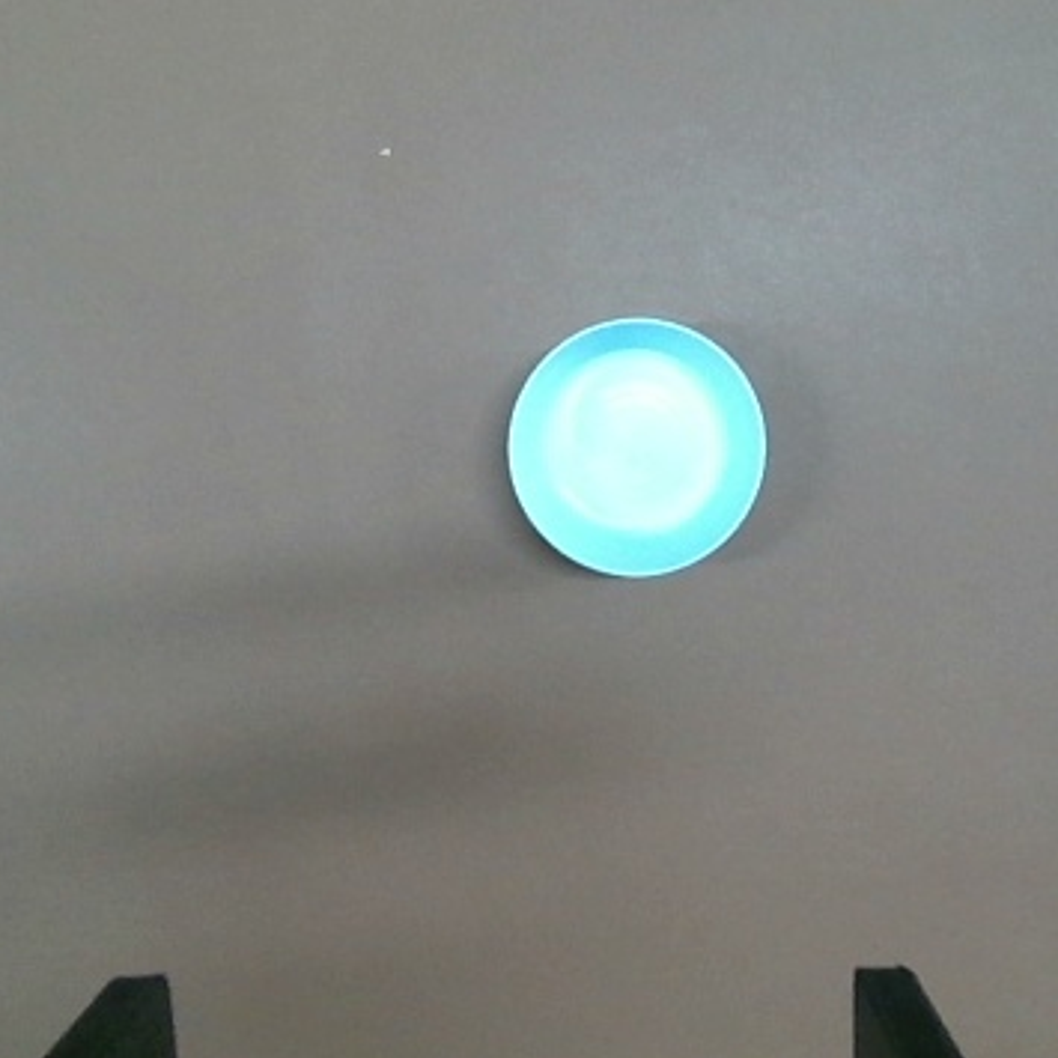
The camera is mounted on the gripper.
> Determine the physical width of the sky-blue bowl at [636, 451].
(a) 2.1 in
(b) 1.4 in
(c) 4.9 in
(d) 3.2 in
(c) 4.9 in
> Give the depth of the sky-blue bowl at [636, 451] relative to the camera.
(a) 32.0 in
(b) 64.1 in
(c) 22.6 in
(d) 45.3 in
(c) 22.6 in
